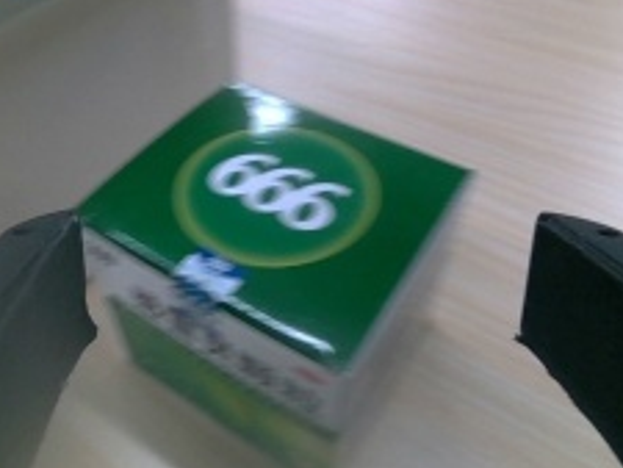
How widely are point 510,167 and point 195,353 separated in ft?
0.573

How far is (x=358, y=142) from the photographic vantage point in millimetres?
176

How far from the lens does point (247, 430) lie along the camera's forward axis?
0.604 ft

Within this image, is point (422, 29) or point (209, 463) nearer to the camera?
point (209, 463)

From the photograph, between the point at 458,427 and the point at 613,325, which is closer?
the point at 613,325

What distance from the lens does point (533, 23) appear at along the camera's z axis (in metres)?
0.357

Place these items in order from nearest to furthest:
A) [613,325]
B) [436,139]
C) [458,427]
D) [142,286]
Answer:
[613,325]
[142,286]
[458,427]
[436,139]

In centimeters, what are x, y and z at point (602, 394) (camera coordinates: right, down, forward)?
(3.9, 2.2, 8.6)

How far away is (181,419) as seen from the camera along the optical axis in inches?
7.71

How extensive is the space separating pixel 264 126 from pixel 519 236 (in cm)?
12.4

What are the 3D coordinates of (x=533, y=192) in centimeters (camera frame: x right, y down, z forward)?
(9.4, -1.8, 26.6)

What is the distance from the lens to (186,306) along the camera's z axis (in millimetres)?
148

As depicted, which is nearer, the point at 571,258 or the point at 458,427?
the point at 571,258

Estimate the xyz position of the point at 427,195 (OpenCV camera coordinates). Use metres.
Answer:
(0.030, -0.010, 0.164)

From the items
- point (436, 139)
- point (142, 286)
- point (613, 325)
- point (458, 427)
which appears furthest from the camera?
point (436, 139)

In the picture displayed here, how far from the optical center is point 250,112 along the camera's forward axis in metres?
0.184

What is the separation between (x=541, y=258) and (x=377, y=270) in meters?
0.055

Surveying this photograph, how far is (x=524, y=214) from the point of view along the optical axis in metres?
0.258

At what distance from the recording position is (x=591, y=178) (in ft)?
0.895

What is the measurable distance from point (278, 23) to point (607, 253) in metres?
0.308

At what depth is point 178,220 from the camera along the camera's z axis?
0.154 meters

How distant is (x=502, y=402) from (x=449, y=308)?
0.123 feet

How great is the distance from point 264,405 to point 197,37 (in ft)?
0.458
